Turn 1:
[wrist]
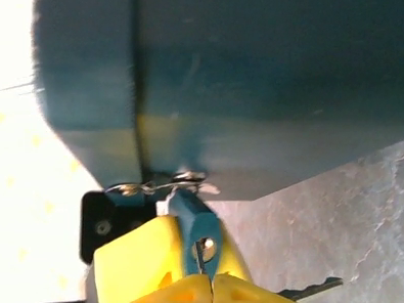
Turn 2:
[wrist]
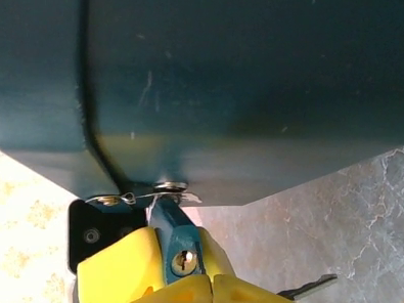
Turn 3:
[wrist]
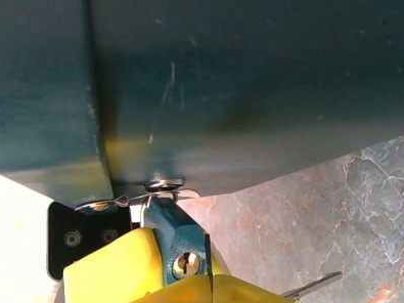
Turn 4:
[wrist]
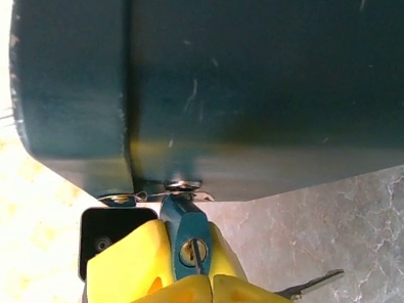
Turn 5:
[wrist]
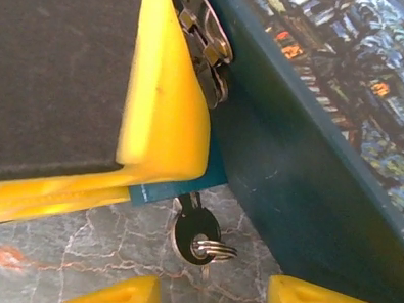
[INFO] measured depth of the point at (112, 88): 6 cm.
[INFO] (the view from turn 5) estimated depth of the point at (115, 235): 13 cm.
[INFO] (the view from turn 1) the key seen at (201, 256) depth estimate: 12 cm.
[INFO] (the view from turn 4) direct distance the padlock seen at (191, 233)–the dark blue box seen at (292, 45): 7 cm.
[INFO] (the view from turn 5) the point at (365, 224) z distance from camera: 7 cm.
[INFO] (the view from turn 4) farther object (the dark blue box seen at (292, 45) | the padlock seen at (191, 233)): The padlock.
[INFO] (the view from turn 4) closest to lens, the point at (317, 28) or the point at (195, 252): The point at (317, 28).
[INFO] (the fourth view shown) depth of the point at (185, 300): 8 cm.
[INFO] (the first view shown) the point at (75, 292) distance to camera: 73 cm.
